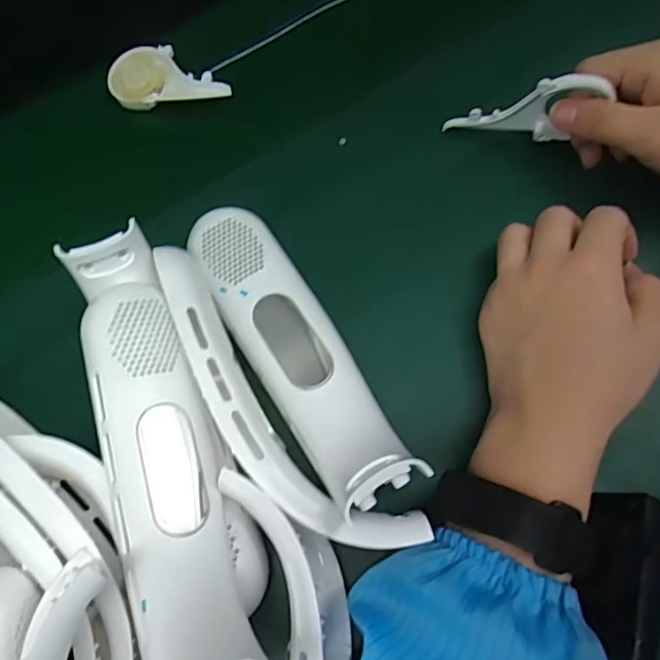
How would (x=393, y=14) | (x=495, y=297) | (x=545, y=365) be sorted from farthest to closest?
(x=393, y=14), (x=495, y=297), (x=545, y=365)

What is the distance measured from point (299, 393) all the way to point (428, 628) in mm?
123

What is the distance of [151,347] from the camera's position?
10.76 inches

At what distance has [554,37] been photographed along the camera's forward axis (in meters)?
0.382

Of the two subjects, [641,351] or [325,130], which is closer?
[641,351]

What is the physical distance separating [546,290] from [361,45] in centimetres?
24.9

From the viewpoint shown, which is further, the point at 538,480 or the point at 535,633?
the point at 538,480

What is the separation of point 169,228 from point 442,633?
10.06 inches

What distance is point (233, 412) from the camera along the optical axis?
26.6 cm

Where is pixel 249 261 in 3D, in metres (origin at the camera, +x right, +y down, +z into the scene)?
(-0.045, -0.038, 0.317)

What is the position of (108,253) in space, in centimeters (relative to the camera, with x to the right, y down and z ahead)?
(-11.2, -3.8, 28.5)

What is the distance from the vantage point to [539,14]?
0.391m

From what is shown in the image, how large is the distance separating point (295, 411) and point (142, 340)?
8.4cm

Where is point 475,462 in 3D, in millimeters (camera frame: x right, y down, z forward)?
(68, 62, 266)

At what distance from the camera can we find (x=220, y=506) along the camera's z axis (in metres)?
0.265

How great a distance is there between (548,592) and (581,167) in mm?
242

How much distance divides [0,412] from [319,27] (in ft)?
1.110

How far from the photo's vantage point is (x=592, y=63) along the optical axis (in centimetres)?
30.7

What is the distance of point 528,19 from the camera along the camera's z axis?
15.43 inches

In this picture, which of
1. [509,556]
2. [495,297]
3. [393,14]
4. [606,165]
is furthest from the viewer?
[393,14]

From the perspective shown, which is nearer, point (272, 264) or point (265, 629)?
point (265, 629)

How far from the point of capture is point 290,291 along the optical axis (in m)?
0.314

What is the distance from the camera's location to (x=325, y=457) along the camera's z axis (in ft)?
0.905
